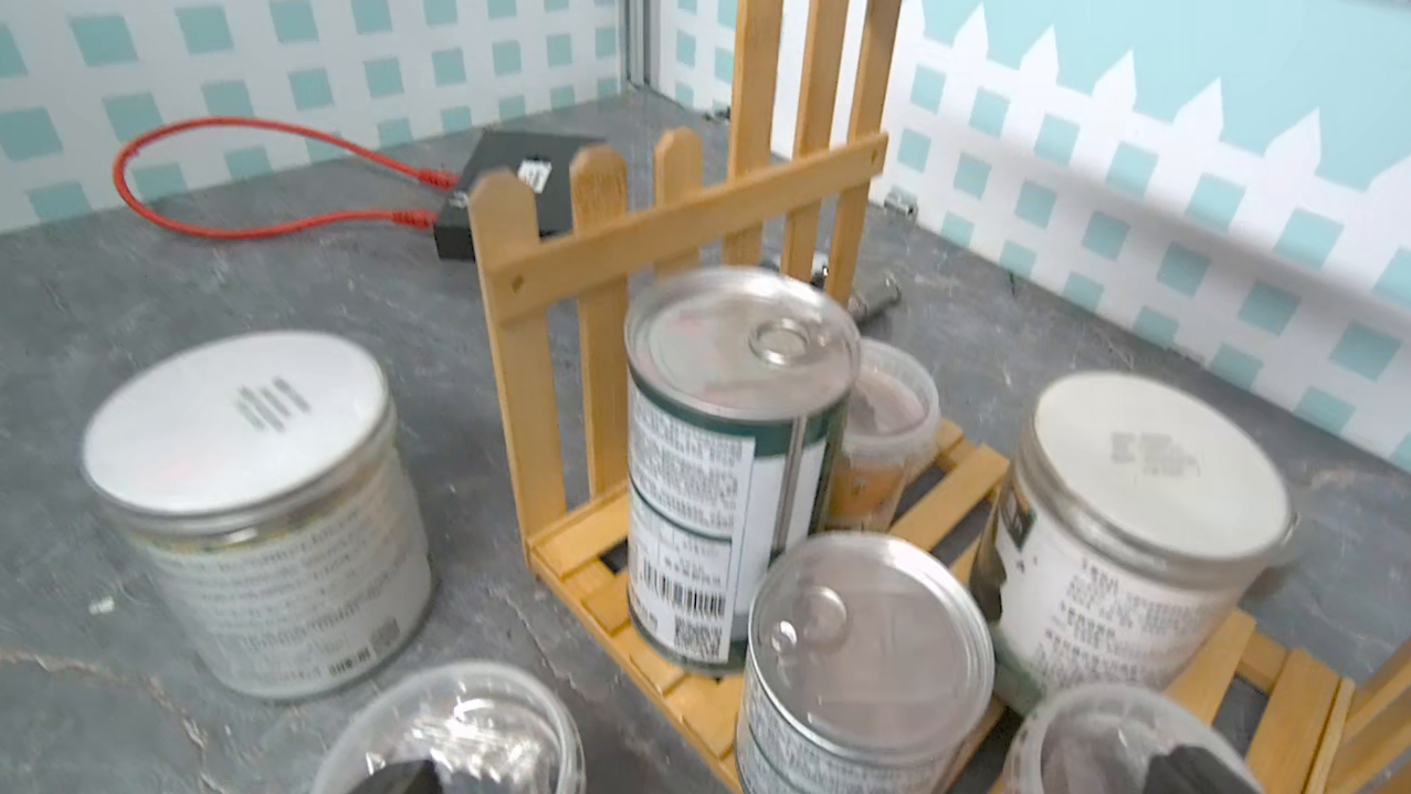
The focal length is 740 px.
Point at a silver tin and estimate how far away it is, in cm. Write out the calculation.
Location: (737, 343)
Endpoints: (743, 269), (743, 661)
Apparent size = 661 - 269 = 392 px
Actual size ~ 13.4 cm
Depth = focal length * actual size / apparent size = 740 * 13.4 / 392 = 25.3 cm
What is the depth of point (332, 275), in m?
0.480
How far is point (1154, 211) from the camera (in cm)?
55.1
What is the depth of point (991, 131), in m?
0.609
